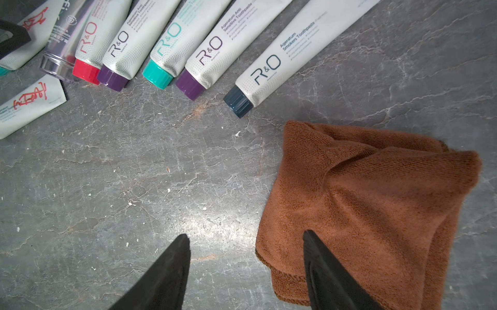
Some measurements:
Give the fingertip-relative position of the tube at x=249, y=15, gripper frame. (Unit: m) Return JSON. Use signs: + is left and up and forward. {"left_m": -0.003, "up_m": 0.125, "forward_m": 0.156}
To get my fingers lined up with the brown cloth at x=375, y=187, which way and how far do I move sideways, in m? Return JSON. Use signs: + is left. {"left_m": -0.109}
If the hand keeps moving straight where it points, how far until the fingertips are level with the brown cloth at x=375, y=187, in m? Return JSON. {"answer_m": 0.057}
